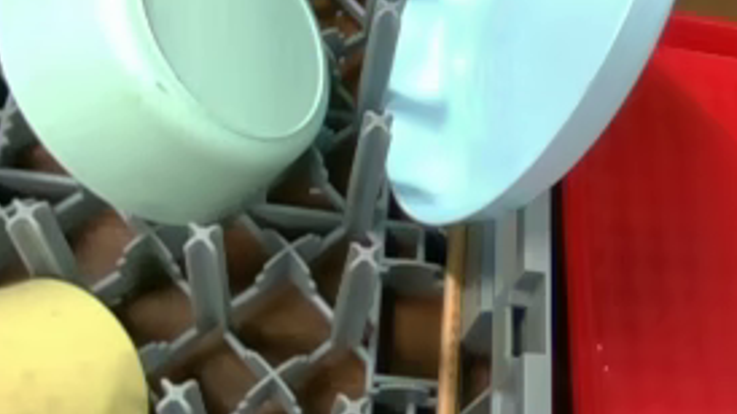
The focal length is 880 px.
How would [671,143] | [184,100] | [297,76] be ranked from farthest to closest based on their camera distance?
[671,143] → [297,76] → [184,100]

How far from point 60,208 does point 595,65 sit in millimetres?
227

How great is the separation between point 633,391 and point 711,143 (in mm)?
148

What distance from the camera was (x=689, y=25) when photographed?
0.463 m

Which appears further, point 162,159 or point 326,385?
point 326,385

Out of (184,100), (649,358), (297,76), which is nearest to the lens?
(184,100)

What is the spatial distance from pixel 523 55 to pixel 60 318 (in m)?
0.191

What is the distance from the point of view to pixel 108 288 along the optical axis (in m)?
0.363

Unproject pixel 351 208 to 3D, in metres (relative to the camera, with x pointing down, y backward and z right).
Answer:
(0.001, -0.366, -0.006)

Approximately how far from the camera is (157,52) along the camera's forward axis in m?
0.292

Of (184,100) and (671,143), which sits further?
(671,143)

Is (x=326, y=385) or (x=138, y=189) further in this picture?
(x=326, y=385)

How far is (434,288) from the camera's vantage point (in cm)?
37.8

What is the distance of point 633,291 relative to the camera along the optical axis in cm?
39.7

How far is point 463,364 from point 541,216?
0.093 meters

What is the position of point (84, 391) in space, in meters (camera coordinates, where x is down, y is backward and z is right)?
(0.055, -0.273, -0.082)

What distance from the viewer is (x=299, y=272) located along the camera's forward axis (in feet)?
1.182

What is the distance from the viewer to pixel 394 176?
0.364m

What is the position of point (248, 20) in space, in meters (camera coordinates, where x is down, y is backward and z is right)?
(-0.065, -0.326, -0.040)

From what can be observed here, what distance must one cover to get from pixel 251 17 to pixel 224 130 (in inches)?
1.91

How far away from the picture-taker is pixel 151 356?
343 mm

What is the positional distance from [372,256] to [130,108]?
0.088 meters

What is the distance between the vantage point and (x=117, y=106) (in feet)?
0.964
